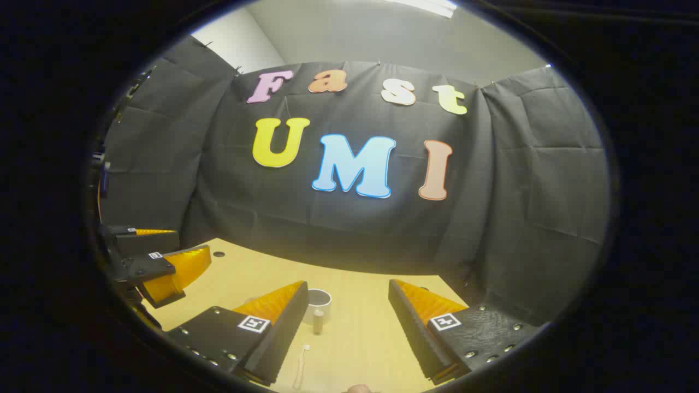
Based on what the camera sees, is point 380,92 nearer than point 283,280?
No

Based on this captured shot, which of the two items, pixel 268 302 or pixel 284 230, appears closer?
pixel 268 302

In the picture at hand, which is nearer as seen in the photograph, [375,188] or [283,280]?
[283,280]

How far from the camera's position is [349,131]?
80.0cm

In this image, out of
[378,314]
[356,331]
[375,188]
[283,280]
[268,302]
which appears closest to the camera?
[268,302]

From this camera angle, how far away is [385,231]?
0.759 meters

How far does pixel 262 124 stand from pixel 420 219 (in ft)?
3.346

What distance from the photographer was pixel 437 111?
770 millimetres

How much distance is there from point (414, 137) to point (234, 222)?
107.6 cm

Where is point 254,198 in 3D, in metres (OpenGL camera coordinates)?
(-0.500, 0.019, -0.806)

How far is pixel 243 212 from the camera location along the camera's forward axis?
0.802 meters

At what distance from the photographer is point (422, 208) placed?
0.747 meters

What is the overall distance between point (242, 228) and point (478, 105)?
5.353 feet

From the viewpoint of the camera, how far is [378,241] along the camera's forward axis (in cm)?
76.1

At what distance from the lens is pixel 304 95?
829 mm

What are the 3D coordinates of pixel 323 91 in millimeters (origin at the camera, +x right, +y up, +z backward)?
(-164, 740, -829)

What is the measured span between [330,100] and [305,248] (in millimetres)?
905

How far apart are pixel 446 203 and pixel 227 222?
1.157 m

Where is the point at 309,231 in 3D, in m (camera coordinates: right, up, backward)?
(-0.191, -0.159, -0.788)

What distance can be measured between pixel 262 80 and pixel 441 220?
148.5 centimetres

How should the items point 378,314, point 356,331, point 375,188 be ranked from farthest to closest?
point 375,188
point 378,314
point 356,331

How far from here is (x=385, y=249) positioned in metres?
0.759

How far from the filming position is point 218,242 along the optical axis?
65.1 cm
